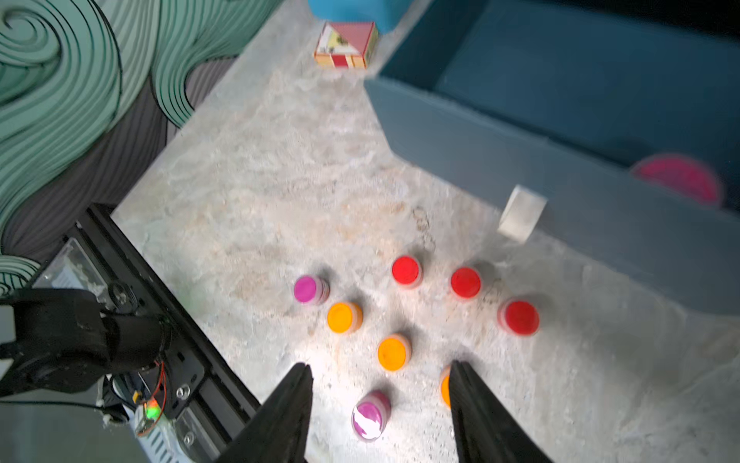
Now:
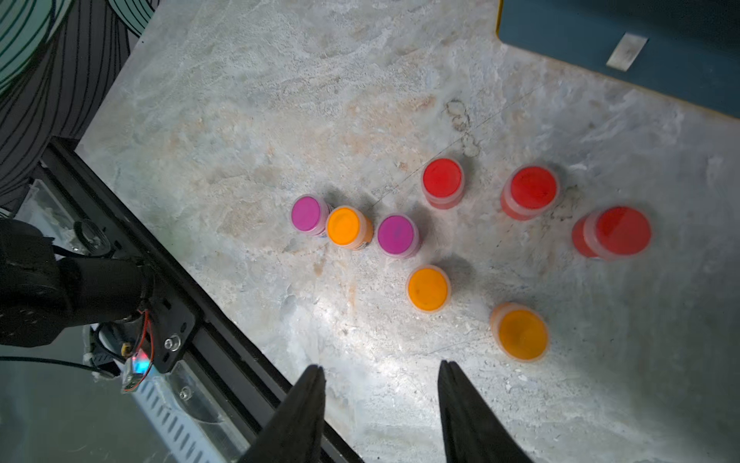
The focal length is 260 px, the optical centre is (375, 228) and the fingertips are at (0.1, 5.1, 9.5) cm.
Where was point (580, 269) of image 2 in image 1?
[503, 341]
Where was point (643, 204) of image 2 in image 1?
[543, 295]
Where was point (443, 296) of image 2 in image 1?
[403, 360]
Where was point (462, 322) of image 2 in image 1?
[419, 380]
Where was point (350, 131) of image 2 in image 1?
[342, 223]
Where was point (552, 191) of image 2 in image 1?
[477, 287]
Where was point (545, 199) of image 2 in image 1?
[475, 289]
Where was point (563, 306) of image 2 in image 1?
[492, 368]
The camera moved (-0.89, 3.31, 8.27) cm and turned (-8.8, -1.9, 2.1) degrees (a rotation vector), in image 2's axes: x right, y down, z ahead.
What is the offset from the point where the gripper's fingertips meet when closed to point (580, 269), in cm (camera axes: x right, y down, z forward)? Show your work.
Match in image 1: (503, 341)
Lens distortion: small
Corrected for the turn = (503, 341) rotated by (8.8, 1.9, -2.1) degrees = (510, 293)
Disparity in x = 510 - 580 = -70 px
Pixels from centre = 510 - 375 = 135 px
Depth = (focal length × move right - pixels from centre × move ahead) / disparity = (260 × (-0.89) - 135 × 8.27) / (-70) = (-231.4 - 1116.45) / (-70) = -1347.85 / (-70) = 19.3 cm
Right of the camera ≈ 15.3 cm
Down from the camera ≈ 2.9 cm
From the fingertips = (right, down, depth) - fingertips = (15.3, 2.9, 19.3) - (0.1, 5.1, 9.5) = (15.2, -2.2, 9.8) cm
Would the fingertips close on that exact spot? no
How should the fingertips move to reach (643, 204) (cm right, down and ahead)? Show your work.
Match in image 1: (543, 295)
Lens distortion: small
Corrected for the turn = (543, 295) rotated by (8.8, 1.9, -2.1) degrees = (553, 248)
Disparity in x = 553 - 643 = -90 px
Pixels from centre = 553 - 375 = 178 px
Depth = (focal length × move right - pixels from centre × move ahead) / disparity = (260 × (-0.89) - 178 × 8.27) / (-90) = (-231.4 - 1472.06) / (-90) = -1703.46 / (-90) = 18.9 cm
Right of the camera = (x - centre x) × depth / focal length = (643 - 375) × 18.9 / 260 = 19.5 cm
Down from the camera = (y - centre y) × depth / focal length = (204 - 228) × 18.9 / 260 = -1.7 cm
From the fingertips = (right, down, depth) - fingertips = (19.5, -1.7, 18.9) - (0.1, 5.1, 9.5) = (19.4, -6.8, 9.4) cm
Would the fingertips close on that exact spot? no
